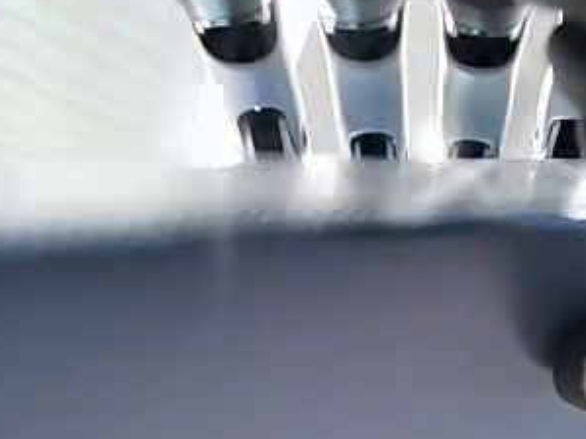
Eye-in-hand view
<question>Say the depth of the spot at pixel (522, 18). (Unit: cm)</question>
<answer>I'd say 11.6 cm.</answer>
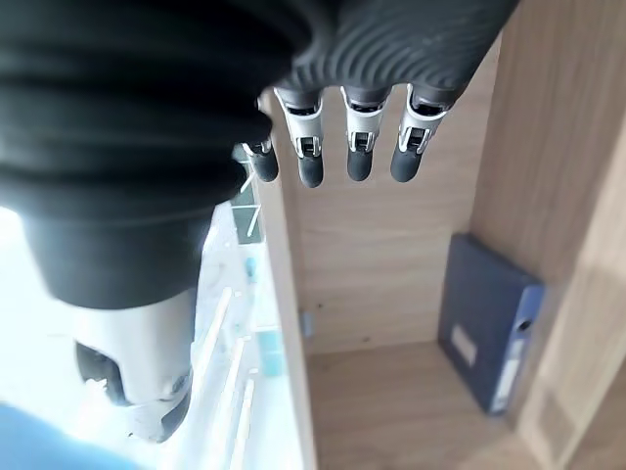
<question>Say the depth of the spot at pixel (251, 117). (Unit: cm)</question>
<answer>I'd say 6.4 cm.</answer>
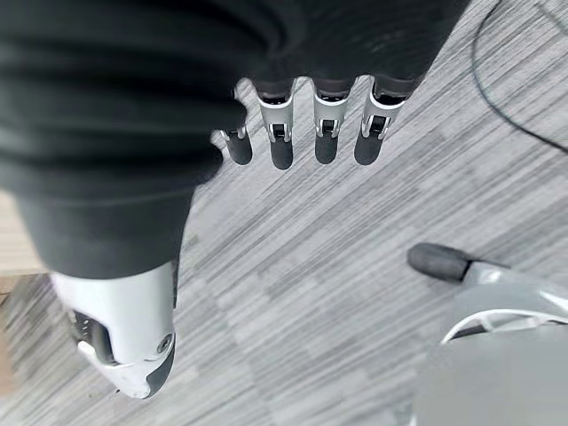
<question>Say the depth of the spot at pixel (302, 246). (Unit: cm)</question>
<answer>I'd say 65.6 cm.</answer>
